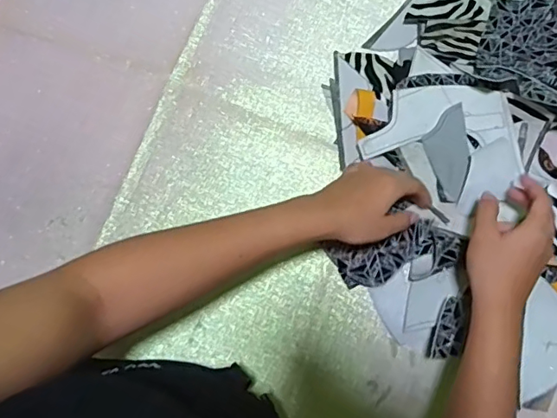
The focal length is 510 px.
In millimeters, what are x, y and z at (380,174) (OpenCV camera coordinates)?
(98, -35, 484)

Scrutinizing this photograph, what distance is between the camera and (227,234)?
43.6cm

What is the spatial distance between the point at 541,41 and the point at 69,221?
597 mm

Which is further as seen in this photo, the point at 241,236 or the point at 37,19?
the point at 37,19

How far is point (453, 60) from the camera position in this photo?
0.594 meters

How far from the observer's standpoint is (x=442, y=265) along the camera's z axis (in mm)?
570

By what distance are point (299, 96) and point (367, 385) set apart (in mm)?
333

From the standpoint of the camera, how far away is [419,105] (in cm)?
56.4

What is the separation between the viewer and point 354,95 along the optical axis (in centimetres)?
60.4

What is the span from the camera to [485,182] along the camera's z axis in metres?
0.537

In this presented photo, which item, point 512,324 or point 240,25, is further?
point 240,25

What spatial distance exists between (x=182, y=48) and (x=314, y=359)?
0.398 m

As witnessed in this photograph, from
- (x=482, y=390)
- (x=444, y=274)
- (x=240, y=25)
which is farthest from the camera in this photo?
(x=240, y=25)

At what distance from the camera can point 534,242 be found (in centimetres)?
44.6

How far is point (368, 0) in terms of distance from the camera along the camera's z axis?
63.0 centimetres

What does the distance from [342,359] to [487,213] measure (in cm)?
22.8

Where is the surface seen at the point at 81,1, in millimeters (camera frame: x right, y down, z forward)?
(-255, -271, 644)

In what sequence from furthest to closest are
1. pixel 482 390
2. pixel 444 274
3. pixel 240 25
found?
pixel 240 25 → pixel 444 274 → pixel 482 390

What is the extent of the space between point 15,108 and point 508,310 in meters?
0.580

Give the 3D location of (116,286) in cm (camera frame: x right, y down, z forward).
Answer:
(-11.4, 5.1, 38.7)

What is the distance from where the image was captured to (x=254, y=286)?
1.956 ft

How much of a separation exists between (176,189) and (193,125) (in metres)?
0.081

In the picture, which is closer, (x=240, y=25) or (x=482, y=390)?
(x=482, y=390)
